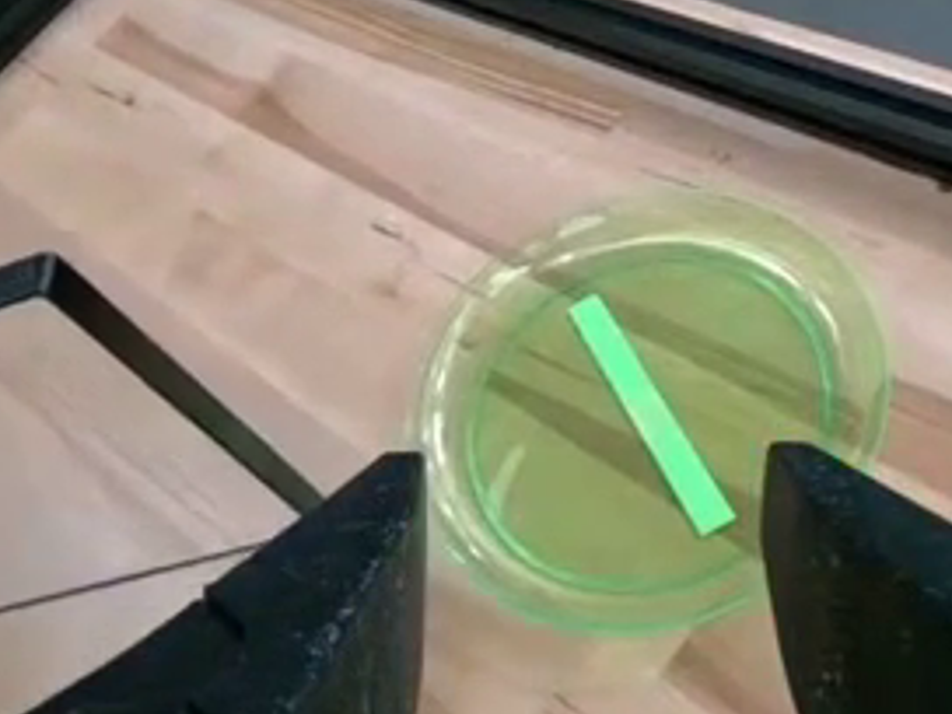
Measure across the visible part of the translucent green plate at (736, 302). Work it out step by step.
Real size ≈ 15.9 cm
Edge pixels: (485, 590), (796, 229)
Apparent size = √((796 - 485)² + (590 - 229)²) = 476 px
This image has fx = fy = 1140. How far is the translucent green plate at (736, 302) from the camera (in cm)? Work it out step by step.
Depth = focal length × real size / apparent size = 1140 × 15.9 / 476 = 38.1 cm
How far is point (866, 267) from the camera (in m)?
0.37
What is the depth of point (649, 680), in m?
0.32
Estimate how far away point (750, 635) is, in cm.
32.0
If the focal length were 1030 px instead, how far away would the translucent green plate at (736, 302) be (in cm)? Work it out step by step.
Depth = focal length × real size / apparent size = 1030 × 15.9 / 476 = 34.4 cm
